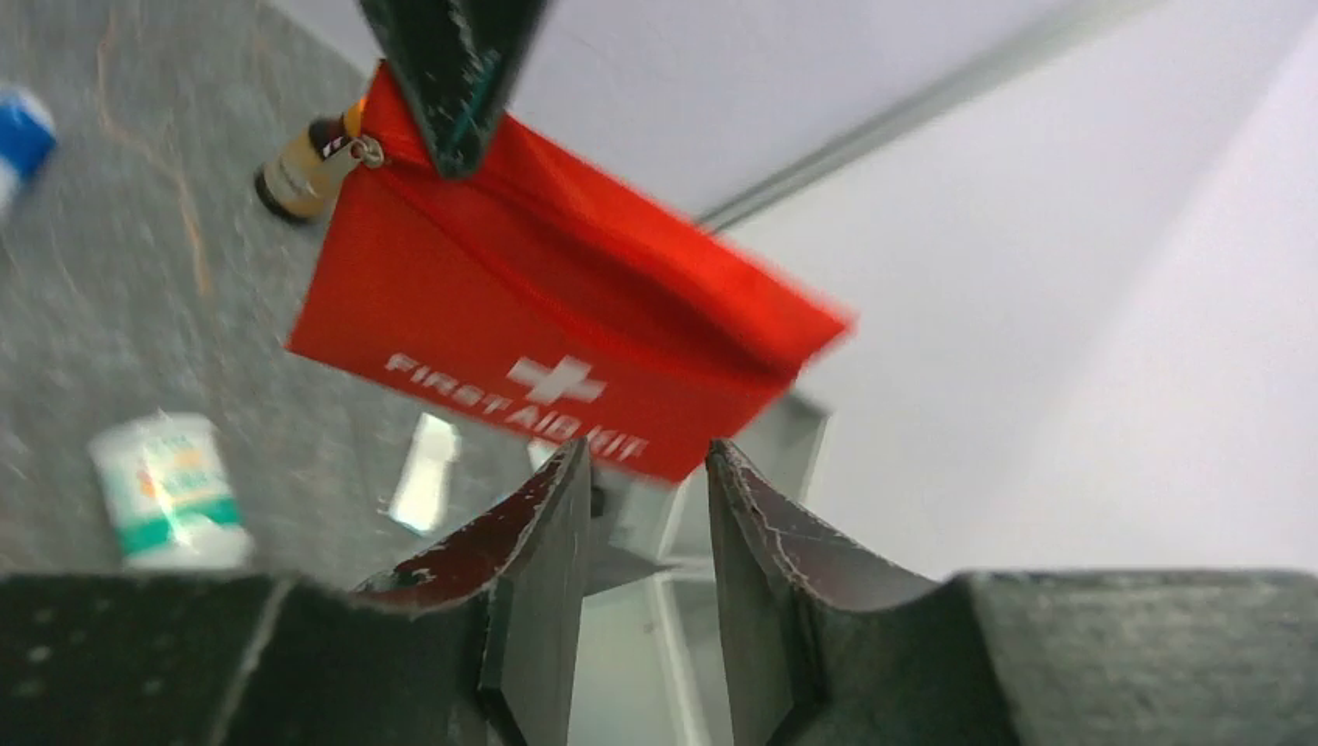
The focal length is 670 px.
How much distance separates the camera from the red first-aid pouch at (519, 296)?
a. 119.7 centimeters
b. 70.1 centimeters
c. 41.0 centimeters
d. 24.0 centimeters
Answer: d. 24.0 centimeters
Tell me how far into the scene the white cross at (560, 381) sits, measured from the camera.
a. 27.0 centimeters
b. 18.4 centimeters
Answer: a. 27.0 centimeters
